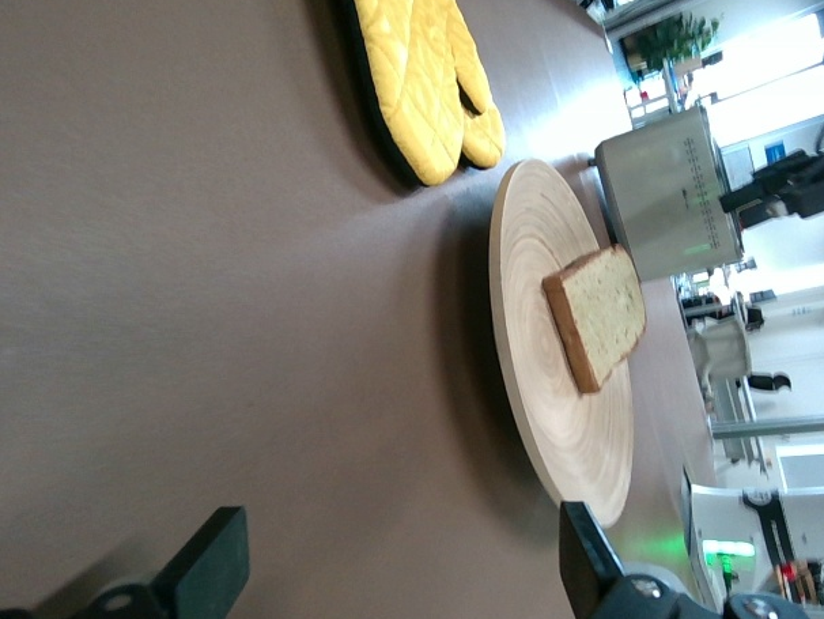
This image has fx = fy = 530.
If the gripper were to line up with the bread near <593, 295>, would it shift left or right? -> Right.
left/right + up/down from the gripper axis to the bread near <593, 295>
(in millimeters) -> 155 mm right / 51 mm up.
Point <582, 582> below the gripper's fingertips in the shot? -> Yes.
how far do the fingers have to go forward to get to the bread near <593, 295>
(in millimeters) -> Approximately 338 mm.
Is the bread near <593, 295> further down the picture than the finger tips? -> No.
